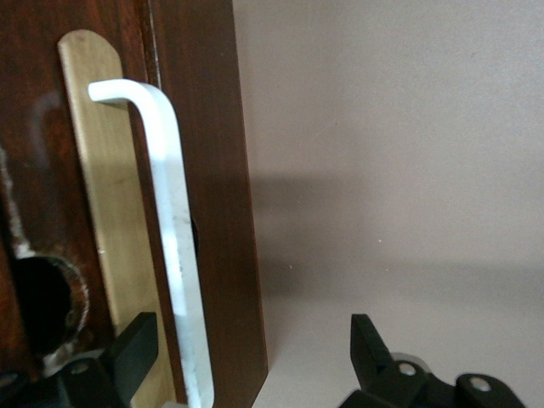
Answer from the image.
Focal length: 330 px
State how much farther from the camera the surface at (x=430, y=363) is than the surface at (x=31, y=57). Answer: 15.2 centimeters farther.
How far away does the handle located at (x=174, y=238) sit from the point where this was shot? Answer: I'd estimate 13.3 centimeters.
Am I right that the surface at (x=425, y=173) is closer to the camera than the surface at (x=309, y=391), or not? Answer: yes
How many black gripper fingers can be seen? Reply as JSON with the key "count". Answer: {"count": 2}
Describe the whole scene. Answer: A dark brown wooden door with a pale, bent metal handle mounted on a light wooden strip fills the left side. There is a round hole in the door with worn edges, and a plain light grey surface takes up the right side. Two black gripper fingers reach in from the bottom edge.
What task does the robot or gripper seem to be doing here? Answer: Probably opening or closing a door
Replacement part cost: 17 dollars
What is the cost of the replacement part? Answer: 17 dollars
